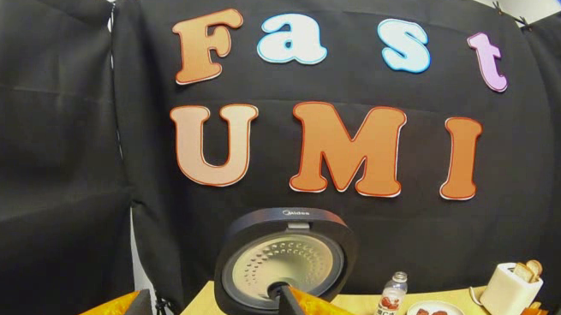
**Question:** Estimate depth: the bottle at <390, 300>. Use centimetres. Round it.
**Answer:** About 57 cm

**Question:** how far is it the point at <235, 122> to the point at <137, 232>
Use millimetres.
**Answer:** About 647 mm

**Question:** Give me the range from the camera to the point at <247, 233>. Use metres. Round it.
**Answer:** About 0.36 m

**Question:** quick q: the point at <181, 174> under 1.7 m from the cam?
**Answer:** Yes

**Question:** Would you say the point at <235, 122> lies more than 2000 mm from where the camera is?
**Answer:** No

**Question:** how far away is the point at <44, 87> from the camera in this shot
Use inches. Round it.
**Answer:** About 22 in

